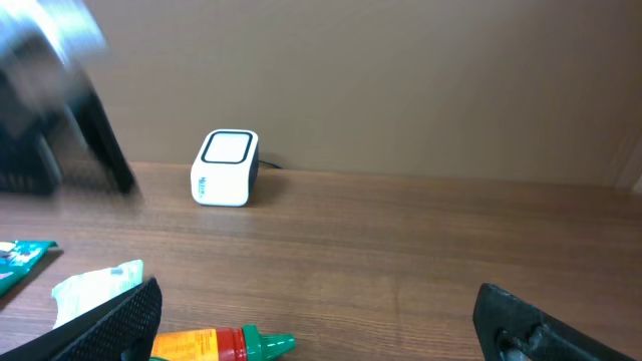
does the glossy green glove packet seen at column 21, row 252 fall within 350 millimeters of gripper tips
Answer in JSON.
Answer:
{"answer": false}
